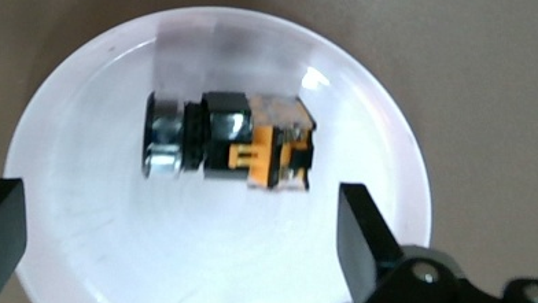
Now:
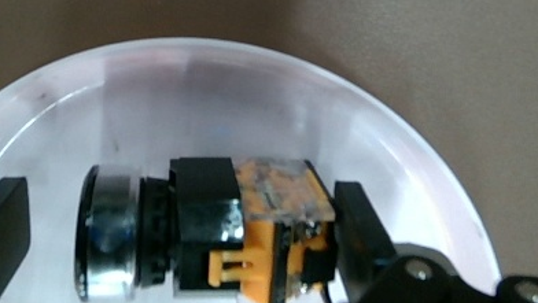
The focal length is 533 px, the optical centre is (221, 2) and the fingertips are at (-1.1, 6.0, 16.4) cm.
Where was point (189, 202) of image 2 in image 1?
[217, 115]
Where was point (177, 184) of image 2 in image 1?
[208, 106]
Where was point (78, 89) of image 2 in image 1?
[140, 43]
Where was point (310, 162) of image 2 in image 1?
[299, 97]
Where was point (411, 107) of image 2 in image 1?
[370, 59]
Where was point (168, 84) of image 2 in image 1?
[200, 40]
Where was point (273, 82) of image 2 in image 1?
[273, 39]
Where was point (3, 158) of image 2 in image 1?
[85, 91]
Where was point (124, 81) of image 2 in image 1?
[169, 37]
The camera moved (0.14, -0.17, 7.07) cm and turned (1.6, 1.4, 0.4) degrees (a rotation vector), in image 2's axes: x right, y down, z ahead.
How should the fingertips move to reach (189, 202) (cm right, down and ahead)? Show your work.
In image 1: (217, 115)
Lens distortion: small
With the camera's turn undone = (217, 115) rotated by (-1.6, -1.4, -0.4) degrees = (205, 131)
Parallax in y = 131 - 202 = -71 px
Pixels from centre = 131 - 2 = 129 px
Depth = (focal length · move down - pixels from centre · move ahead) / parallax = (533 · (-0.17) - 129 · 7.07) / (-71) = (-90.61 - 912.03) / (-71) = -1002.64 / (-71) = 14.1 cm
Right of the camera = (x - centre x) · depth / focal length = (189 - 221) · 14.1 / 533 = -0.8 cm
Down from the camera = (y - centre y) · depth / focal length = (202 - 2) · 14.1 / 533 = 5.3 cm
Offset = (right, down, depth) - fingertips = (-0.8, 5.3, 14.1) - (-1.1, 6.0, 16.4) = (0.3, -0.7, -2.3) cm
If I closed now, would that point be between the fingertips? yes
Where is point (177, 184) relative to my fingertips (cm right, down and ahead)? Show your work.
In image 1: (208, 106)
Lens distortion: small
With the camera's turn undone = (208, 106) rotated by (-1.6, -1.4, -0.4) degrees = (196, 122)
Parallax in y = 122 - 184 = -62 px
Pixels from centre = 122 - 2 = 120 px
Depth = (focal length · move down - pixels from centre · move ahead) / parallax = (533 · (-0.17) - 120 · 7.07) / (-62) = (-90.61 - 848.4) / (-62) = -939.01 / (-62) = 15.1 cm
Right of the camera = (x - centre x) · depth / focal length = (177 - 221) · 15.1 / 533 = -1.2 cm
Down from the camera = (y - centre y) · depth / focal length = (184 - 2) · 15.1 / 533 = 5.2 cm
Offset = (right, down, depth) - fingertips = (-1.2, 5.2, 15.1) - (-1.1, 6.0, 16.4) = (-0.1, -0.8, -1.3) cm
If I closed now, would that point be between the fingertips? yes
